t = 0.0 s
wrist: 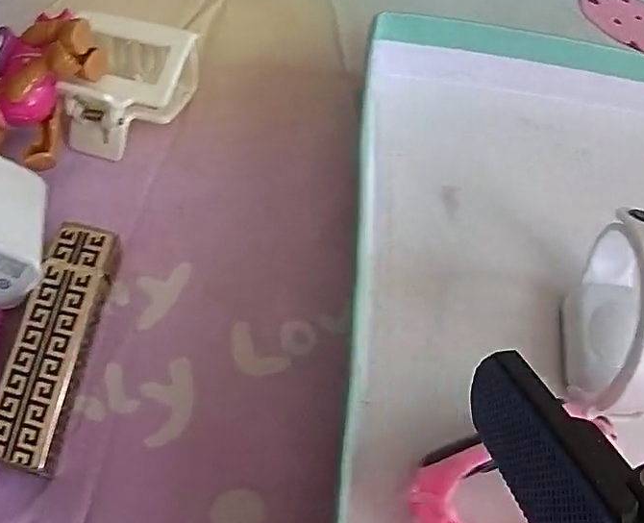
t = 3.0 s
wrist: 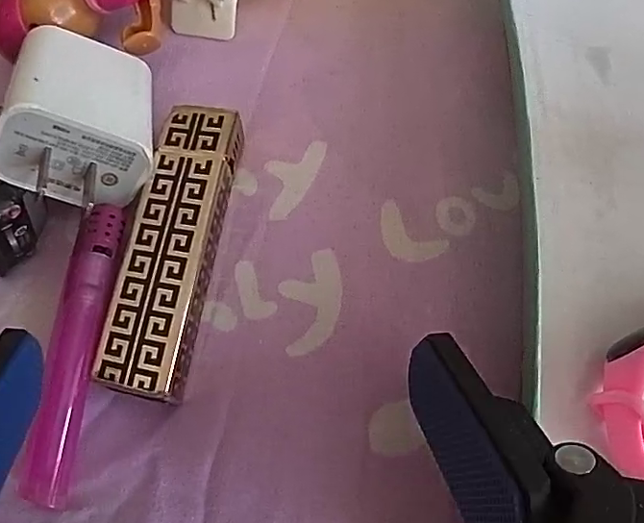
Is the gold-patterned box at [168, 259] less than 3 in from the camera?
no
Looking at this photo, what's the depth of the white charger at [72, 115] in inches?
5.1
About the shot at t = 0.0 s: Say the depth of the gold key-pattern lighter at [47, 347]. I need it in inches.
6.2
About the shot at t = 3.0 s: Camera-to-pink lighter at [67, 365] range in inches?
5.2
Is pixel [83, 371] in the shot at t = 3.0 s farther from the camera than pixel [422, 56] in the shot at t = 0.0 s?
no
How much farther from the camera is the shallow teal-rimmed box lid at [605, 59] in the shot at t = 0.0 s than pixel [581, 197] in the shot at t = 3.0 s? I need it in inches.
2.8
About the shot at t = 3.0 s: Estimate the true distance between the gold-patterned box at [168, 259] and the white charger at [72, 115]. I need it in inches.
1.7
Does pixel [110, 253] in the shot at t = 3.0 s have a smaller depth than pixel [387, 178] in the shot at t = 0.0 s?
yes
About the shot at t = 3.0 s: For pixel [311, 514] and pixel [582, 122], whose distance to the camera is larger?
pixel [582, 122]
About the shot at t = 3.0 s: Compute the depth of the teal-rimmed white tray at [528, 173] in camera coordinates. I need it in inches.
5.0
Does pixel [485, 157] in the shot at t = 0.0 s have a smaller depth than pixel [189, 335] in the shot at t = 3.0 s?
no
